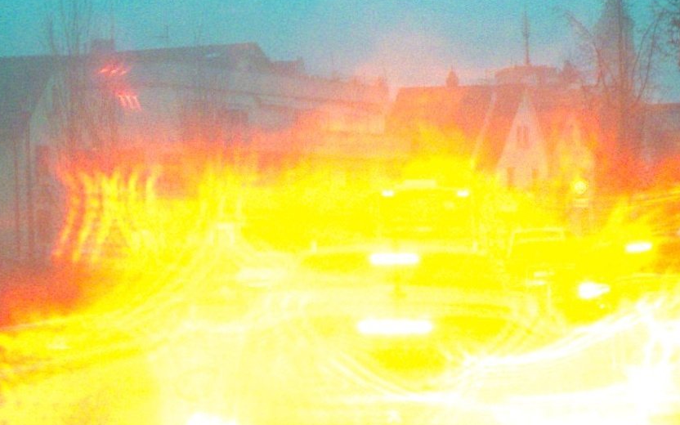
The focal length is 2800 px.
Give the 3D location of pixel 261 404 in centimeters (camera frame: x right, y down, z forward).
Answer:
(-27, 65, 956)

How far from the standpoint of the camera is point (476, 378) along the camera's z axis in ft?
31.2

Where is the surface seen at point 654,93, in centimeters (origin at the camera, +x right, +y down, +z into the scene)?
(467, -175, 4150)

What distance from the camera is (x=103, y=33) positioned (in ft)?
165

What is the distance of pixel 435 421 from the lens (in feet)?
31.0

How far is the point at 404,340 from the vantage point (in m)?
9.86

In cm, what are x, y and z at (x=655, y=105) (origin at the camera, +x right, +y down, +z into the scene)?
(471, -160, 4180)

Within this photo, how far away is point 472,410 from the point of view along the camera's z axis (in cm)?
945

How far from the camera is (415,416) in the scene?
9433mm

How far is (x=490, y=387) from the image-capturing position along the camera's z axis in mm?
9443

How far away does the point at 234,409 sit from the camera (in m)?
11.7

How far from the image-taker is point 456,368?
31.3 ft
